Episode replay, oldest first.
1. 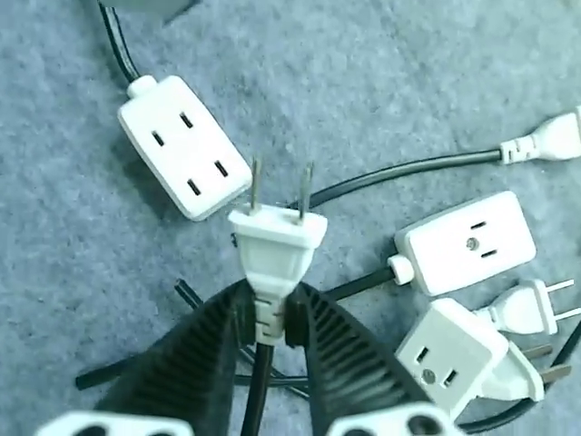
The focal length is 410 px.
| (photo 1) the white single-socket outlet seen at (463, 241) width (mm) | 31 |
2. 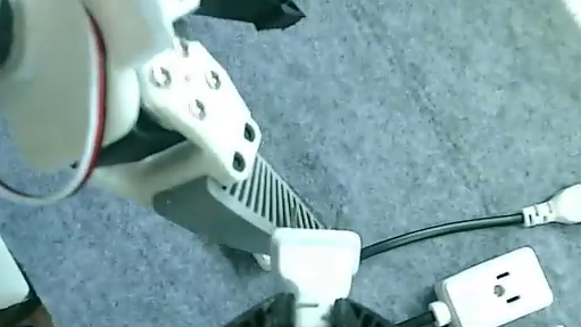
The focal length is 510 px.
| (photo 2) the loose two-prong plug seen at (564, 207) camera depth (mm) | 273 |
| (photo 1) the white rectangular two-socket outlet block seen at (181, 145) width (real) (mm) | 30 |
